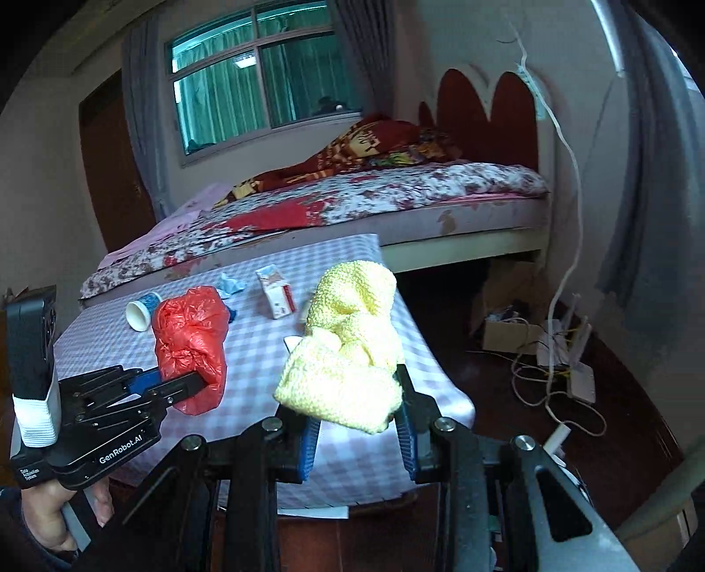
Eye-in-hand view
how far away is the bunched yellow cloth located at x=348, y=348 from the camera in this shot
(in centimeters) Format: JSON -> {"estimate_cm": 10.1}
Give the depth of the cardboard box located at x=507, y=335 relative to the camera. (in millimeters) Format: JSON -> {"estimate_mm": 764}
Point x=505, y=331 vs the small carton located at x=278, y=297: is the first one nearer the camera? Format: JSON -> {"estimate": false}
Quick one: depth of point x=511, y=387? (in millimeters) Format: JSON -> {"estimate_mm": 685}
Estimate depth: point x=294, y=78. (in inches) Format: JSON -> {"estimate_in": 62.9}
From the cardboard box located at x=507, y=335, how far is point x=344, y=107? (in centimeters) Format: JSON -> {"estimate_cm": 208.0}
